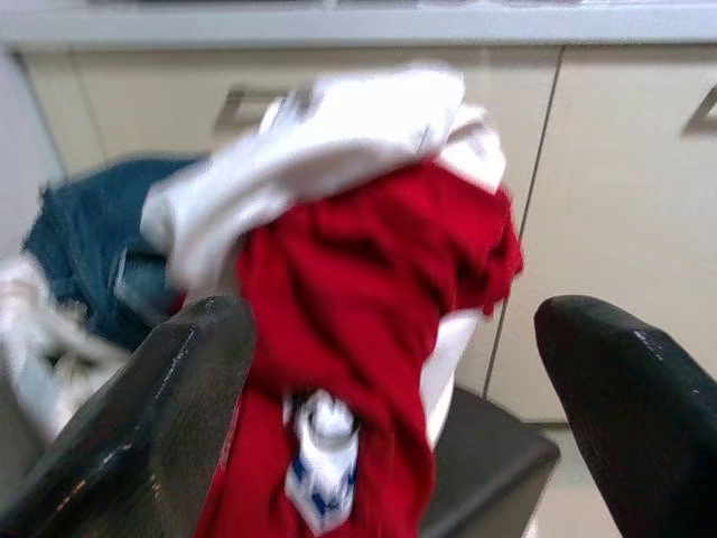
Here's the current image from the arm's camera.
**Depth reading at the spot at 149,101?**
about 54.8 centimetres

**Roughly how much farther back than the spot at 247,152 is the spot at 123,135?**
about 35.3 centimetres

**How far does the camera sit from the spot at 253,337?**
about 10.2 centimetres

**Quick one: depth of the spot at 234,167?**
about 21.9 centimetres

**Determine whether the spot at 89,313 is located at a distance greater than 18 centimetres from the camera.**
yep

**Say how far the spot at 123,135 is from the spot at 576,222.**
about 60.9 centimetres

